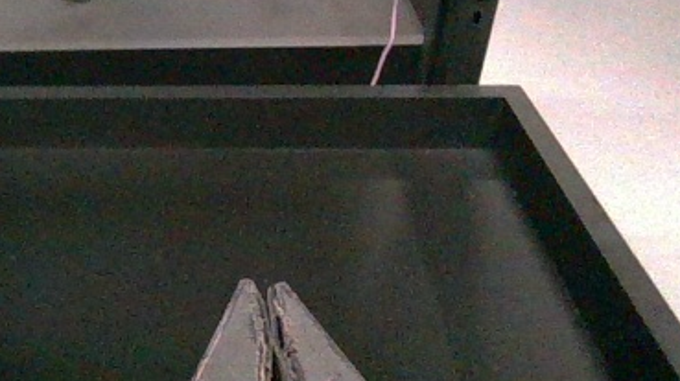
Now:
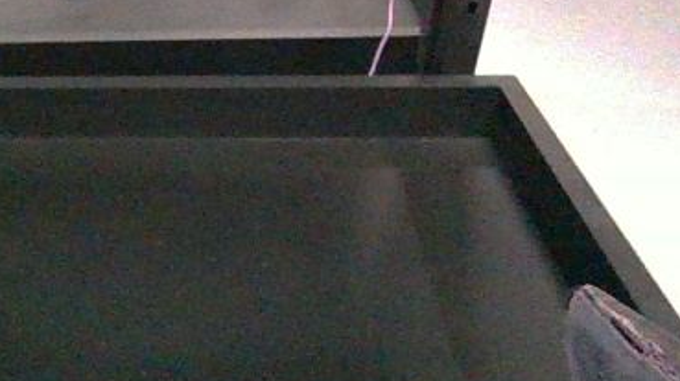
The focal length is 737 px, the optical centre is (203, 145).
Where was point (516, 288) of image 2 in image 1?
[523, 303]
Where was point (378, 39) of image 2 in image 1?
[381, 47]
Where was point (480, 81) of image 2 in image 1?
[484, 92]
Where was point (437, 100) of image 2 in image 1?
[441, 111]
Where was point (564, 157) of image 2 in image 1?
[571, 169]
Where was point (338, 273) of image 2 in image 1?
[342, 287]
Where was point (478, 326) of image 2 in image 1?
[484, 343]
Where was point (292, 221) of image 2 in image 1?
[295, 234]
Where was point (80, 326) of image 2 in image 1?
[81, 342]
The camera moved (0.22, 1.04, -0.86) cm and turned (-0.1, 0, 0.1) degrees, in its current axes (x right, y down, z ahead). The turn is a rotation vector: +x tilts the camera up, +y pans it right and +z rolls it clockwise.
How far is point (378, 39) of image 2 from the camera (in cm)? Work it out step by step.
In image 1: (381, 47)
Lens distortion: small
With the camera's turn undone = (381, 47) rotated by (0.1, 0, -0.1) degrees = (381, 45)
Disparity in y = 45 - 39 = 6 px, too small to triangulate
Estimated depth ≈ 90.0 cm
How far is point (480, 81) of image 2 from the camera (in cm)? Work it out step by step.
In image 1: (484, 92)
Lens distortion: small
With the camera's turn undone = (484, 92) rotated by (0.1, 0, -0.1) degrees = (484, 90)
Disparity in y = 90 - 81 = 9 px, too small to triangulate
Estimated depth ≈ 82.1 cm
